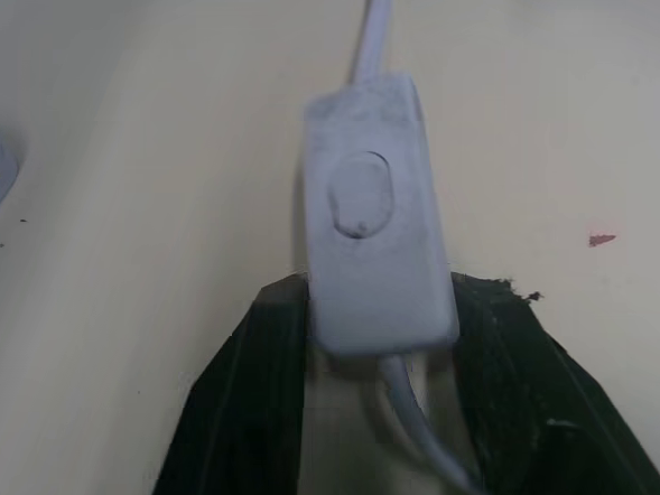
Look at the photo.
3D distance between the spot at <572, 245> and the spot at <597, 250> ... 6 mm
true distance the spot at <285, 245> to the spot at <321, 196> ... 31 mm
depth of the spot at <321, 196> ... 84 mm
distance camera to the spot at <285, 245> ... 112 mm
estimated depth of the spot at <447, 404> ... 88 mm
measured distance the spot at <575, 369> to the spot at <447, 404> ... 29 mm
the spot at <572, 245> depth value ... 101 mm
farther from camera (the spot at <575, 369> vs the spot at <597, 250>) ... The spot at <597, 250>
